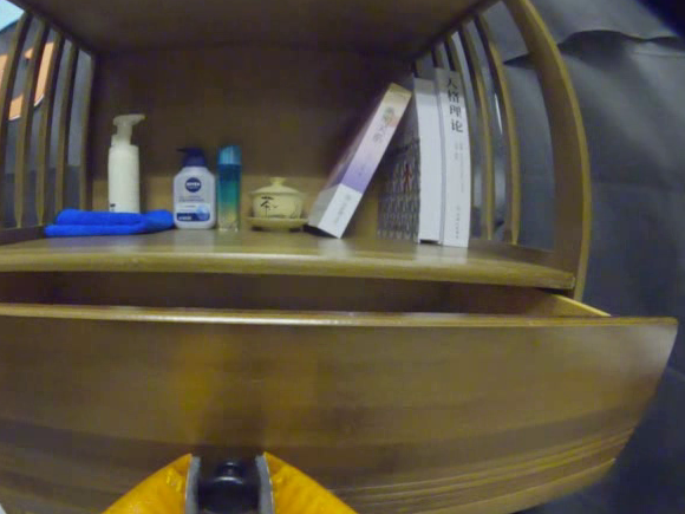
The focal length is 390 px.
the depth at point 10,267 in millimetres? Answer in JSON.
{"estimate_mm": 205}

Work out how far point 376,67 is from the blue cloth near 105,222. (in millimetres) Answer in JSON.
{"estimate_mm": 503}

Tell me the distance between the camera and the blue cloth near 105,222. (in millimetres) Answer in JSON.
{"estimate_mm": 396}

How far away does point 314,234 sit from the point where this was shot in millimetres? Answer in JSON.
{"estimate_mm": 480}

